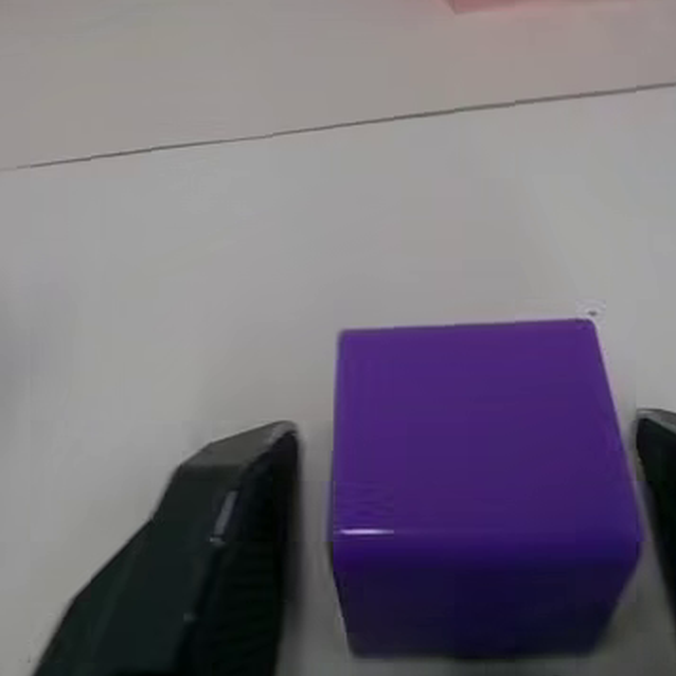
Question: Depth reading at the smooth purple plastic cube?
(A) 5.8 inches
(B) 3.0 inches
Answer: B

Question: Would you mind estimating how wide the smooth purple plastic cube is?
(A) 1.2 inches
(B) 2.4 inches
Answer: A

